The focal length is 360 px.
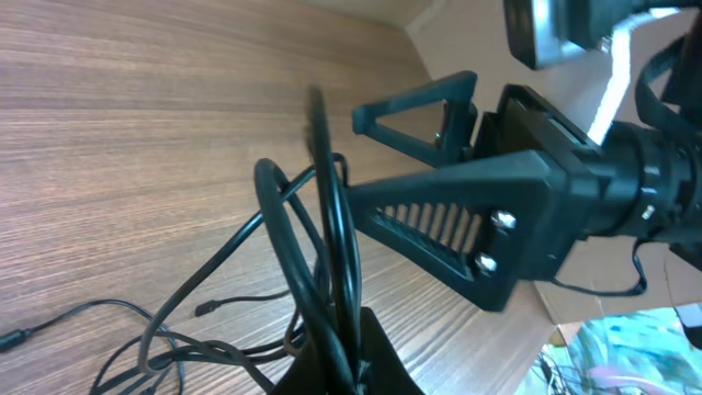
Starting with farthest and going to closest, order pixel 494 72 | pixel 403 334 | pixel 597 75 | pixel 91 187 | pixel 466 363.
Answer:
pixel 494 72 > pixel 466 363 > pixel 403 334 > pixel 91 187 > pixel 597 75

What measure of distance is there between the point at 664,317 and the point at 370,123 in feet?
7.942

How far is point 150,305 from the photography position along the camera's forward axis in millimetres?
328

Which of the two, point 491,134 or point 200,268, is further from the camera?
point 200,268

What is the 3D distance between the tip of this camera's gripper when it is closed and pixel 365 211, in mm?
57

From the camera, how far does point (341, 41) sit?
70.4 cm

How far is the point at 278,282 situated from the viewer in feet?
1.361

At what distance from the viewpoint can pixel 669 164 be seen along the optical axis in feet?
0.520

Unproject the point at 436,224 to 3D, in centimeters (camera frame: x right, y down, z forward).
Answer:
(3.5, 1.1, 14.7)

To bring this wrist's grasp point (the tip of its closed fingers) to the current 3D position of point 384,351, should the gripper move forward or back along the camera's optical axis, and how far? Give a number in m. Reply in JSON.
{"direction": "back", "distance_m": 0.028}

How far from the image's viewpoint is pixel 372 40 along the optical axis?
78.6 cm

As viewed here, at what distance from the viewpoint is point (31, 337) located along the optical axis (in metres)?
0.270

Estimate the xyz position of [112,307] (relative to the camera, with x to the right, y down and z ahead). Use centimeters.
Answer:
(-21.0, 9.6, 30.8)

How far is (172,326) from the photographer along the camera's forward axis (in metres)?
0.331

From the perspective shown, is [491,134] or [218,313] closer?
[491,134]

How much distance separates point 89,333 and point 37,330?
0.109 feet

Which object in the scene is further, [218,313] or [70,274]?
[218,313]

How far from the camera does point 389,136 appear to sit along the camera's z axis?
0.231 m

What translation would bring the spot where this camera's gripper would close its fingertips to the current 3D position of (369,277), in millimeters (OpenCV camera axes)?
(25, 78, 411)

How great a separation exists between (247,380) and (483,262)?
30.7 centimetres

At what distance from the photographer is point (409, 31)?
0.908 meters

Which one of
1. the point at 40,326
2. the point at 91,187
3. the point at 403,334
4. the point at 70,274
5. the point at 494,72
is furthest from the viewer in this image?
the point at 494,72

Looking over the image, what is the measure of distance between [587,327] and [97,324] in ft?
8.443

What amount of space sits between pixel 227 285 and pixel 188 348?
71 millimetres

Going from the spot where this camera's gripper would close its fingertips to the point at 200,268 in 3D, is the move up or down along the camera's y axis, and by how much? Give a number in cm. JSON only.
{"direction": "down", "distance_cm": 3.2}

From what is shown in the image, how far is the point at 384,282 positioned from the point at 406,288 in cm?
4.5

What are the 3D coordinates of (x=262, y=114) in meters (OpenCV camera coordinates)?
(-0.126, -0.118, 0.502)
